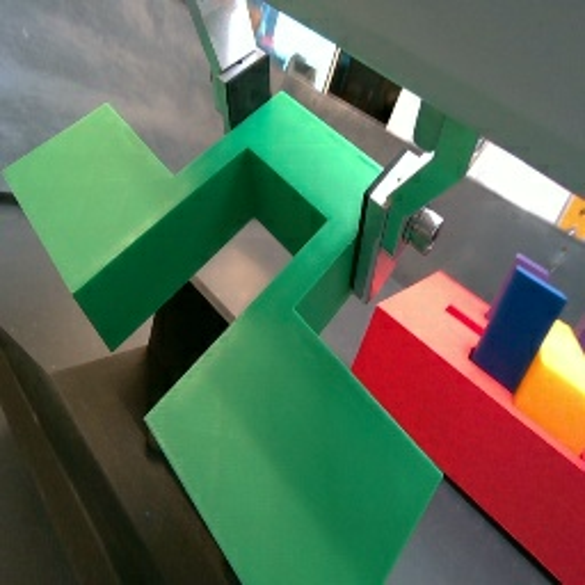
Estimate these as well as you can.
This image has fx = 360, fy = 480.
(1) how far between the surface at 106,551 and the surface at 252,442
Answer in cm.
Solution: Straight line: 3.9 centimetres.
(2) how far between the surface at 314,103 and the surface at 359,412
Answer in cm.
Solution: Straight line: 57.7 centimetres.
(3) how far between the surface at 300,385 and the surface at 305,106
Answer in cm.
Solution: Straight line: 57.8 centimetres.
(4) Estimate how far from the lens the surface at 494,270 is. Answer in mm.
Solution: I'd estimate 481 millimetres.
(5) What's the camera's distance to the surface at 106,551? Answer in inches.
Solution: The camera is 3.3 inches from the surface at 106,551.
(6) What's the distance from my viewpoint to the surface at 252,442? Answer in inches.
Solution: Roughly 3.6 inches from the viewpoint.
